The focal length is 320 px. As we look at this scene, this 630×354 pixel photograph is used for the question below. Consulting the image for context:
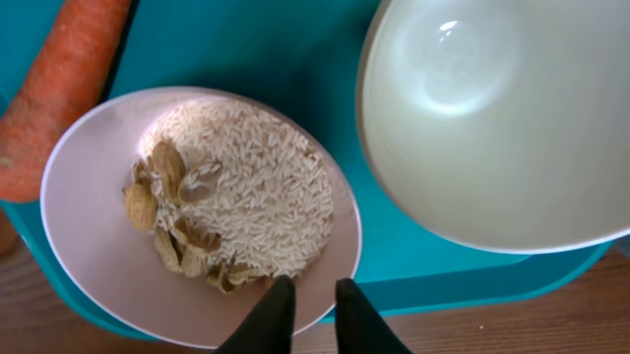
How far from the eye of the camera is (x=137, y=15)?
0.13 m

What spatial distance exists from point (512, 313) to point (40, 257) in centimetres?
28.1

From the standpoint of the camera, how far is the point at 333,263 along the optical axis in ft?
0.47

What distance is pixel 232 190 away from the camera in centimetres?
14.2

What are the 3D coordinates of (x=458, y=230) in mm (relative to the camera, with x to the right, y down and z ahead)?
(35, 13, 78)

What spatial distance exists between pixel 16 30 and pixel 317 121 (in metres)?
0.13

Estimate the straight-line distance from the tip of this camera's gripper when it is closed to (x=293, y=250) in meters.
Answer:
0.06

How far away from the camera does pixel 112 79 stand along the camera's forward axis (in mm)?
142

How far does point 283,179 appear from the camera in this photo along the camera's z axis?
0.14 meters

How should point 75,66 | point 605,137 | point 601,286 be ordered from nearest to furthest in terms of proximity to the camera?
point 605,137 < point 75,66 < point 601,286

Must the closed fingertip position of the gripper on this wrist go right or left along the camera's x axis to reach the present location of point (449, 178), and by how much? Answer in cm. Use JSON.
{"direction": "right", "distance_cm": 4.2}

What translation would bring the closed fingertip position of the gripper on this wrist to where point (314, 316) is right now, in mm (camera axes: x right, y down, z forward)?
(0, 27, 44)

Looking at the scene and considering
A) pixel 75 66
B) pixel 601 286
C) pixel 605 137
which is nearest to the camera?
pixel 605 137

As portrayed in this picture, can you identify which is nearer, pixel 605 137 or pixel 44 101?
pixel 605 137

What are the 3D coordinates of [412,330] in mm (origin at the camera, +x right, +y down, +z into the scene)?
(66, 104, 217)

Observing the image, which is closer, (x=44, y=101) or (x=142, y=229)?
(x=44, y=101)

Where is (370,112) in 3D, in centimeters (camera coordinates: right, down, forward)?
(1.2, -1.4, 6.9)

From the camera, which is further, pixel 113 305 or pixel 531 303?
pixel 531 303

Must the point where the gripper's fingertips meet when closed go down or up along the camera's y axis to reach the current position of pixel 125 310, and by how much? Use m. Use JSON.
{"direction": "down", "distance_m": 0.025}

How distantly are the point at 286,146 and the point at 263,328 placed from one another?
3.43 inches

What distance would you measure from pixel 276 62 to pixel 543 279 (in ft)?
0.61

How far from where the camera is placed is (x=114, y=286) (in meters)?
0.14

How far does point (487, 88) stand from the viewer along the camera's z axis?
0.14 meters

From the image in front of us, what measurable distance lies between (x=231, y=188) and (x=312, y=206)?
0.120 feet

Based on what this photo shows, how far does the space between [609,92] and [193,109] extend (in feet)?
0.46

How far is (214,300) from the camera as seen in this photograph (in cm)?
15.9

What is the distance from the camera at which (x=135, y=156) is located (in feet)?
0.46
